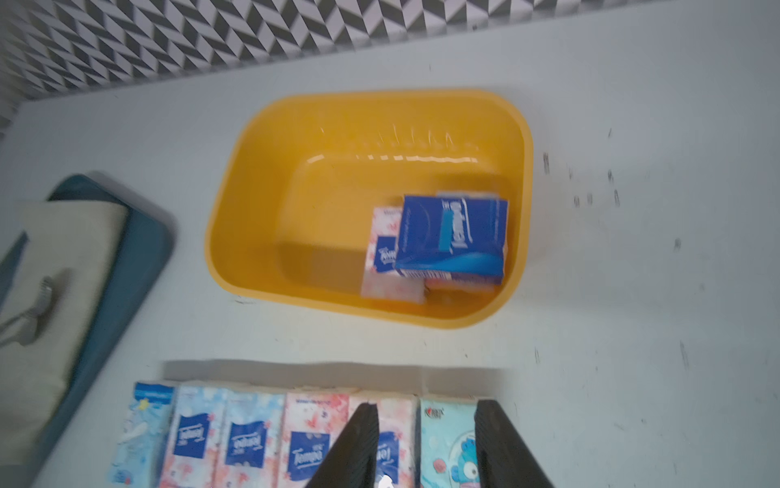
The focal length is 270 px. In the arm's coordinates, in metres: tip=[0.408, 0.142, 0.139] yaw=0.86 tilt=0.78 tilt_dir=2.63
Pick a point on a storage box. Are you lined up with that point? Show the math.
Storage box: at (235, 211)
Going straight down, the gripper lands at: (437, 370)
Error right in the image ≈ -0.165 m
Error up in the image ≈ 0.118 m
Image right, in the arm's axes = (cos(yaw), sin(yaw)) = (cos(0.86), sin(0.86)) = (0.652, 0.758)
Image up, in the arm's axes = (-sin(yaw), cos(yaw)) = (-0.758, 0.652)
Move = error right * image right + error up * image up = -0.165 * (0.652, 0.758) + 0.118 * (-0.758, 0.652) = (-0.197, -0.048) m
Goal = tip + move = (0.408, 0.142) + (-0.197, -0.048) = (0.211, 0.094) m
Length of the move = sqrt((-0.197)^2 + (-0.048)^2) = 0.203 m
Lined up (within 0.02 m)? 0.203 >= 0.02, so no
